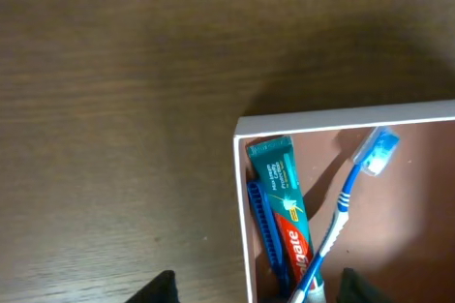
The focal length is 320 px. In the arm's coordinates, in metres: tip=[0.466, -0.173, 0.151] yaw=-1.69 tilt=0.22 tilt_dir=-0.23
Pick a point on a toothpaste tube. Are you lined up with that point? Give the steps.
Toothpaste tube: pixel (272, 155)
Going straight down, the gripper lands at: (255, 173)
Gap right in the image ≈ 0.012 m
Gap up in the image ≈ 0.014 m
Image right, in the arm's axes = (cos(yaw), sin(yaw)) = (cos(-1.69), sin(-1.69)) = (-0.119, -0.993)
Image up, in the arm's axes = (-sin(yaw), cos(yaw)) = (0.993, -0.119)
Move = gap right * image right + gap up * image up = 0.012 * (-0.119, -0.993) + 0.014 * (0.993, -0.119) = (0.012, -0.014) m
New position = tip + move = (0.466, -0.173) + (0.012, -0.014) = (0.478, -0.187) m
Distance to move = sqrt(0.012^2 + (-0.014)^2) = 0.018 m
Lined up (within 0.02 m)? 0.018 < 0.02, so yes
